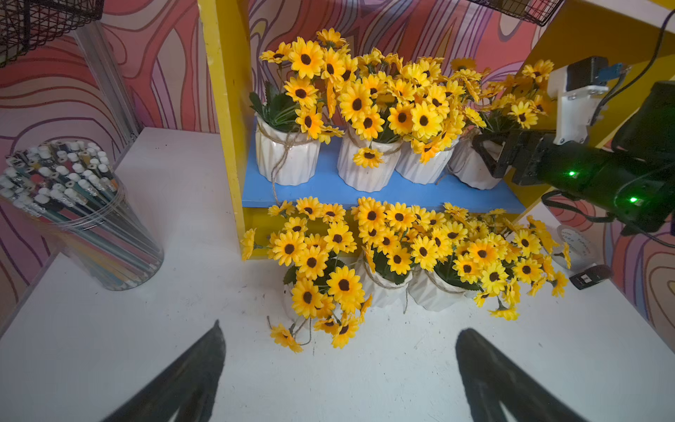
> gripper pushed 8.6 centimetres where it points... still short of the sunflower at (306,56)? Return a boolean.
True
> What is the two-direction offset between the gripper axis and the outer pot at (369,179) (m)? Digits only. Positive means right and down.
(+0.045, +0.034)
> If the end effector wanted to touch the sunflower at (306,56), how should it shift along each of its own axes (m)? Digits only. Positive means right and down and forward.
(-0.033, -0.108, +0.215)
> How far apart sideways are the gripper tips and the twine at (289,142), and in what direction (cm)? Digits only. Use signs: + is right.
-6.1
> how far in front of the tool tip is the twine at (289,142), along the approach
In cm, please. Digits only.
23.3
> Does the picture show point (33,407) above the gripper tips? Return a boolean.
False
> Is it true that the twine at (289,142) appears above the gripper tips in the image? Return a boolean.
True
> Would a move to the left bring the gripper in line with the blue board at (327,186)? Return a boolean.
True
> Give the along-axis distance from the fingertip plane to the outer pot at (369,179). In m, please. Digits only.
0.265
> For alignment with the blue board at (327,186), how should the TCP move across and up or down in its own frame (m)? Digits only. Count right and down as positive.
(-0.018, +0.048)
